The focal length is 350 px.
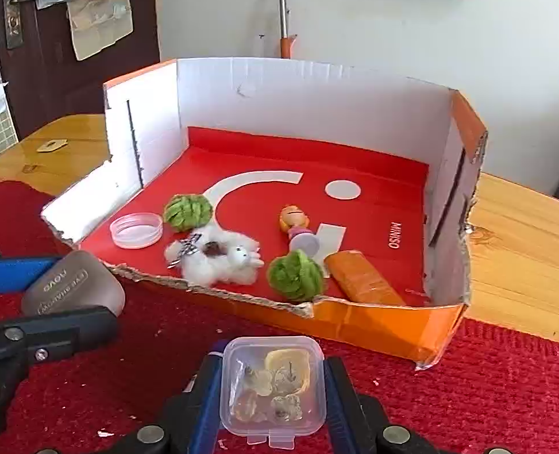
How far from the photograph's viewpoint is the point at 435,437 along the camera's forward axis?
137 millimetres

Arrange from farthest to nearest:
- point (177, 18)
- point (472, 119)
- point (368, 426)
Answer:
point (177, 18), point (472, 119), point (368, 426)

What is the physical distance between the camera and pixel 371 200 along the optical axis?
0.29 metres

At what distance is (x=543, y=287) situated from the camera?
0.23 metres

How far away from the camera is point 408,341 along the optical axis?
0.503 feet

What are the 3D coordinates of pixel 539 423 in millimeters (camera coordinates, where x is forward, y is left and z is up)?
(135, -146, -100)

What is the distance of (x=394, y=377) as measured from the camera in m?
0.17

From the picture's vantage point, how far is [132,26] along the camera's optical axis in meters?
1.17

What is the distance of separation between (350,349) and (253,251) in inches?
3.23

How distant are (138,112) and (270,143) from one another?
0.412 ft

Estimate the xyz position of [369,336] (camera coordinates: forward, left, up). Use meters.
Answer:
(0.161, -0.043, -0.051)

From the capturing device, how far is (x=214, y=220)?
26.6cm

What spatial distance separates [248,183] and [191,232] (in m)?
0.08

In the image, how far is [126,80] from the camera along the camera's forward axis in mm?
254

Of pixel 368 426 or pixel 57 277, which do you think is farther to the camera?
pixel 57 277

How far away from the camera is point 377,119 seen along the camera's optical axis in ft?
0.95

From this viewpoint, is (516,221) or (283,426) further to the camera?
(516,221)

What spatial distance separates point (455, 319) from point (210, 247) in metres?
0.15

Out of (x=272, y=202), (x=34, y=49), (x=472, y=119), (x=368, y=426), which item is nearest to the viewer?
(x=368, y=426)

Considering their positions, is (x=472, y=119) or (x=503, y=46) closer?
(x=472, y=119)

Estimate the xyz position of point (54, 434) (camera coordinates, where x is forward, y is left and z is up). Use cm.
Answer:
(12.9, 11.3, -9.8)

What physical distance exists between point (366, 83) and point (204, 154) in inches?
6.86

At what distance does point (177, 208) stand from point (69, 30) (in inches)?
45.53
